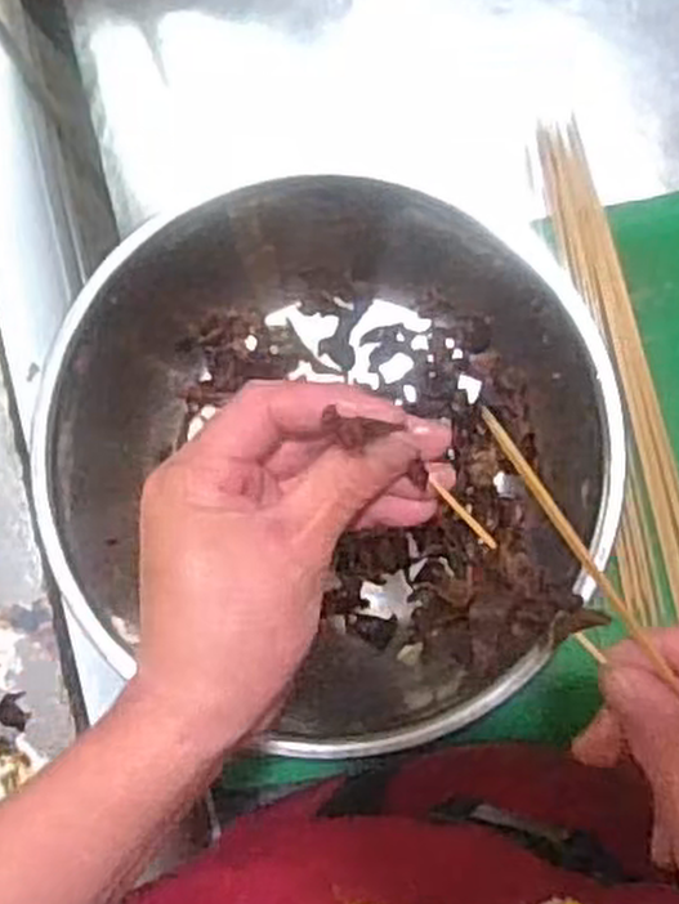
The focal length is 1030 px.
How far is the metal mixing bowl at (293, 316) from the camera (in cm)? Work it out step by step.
Opposite edges: (27, 459), (628, 459)
Physical span ~ 35.1 cm
Apparent span = 628 - 27 = 601 px
Depth = focal length * physical span / apparent span = 1030 * 35.1 / 601 = 60.2 cm
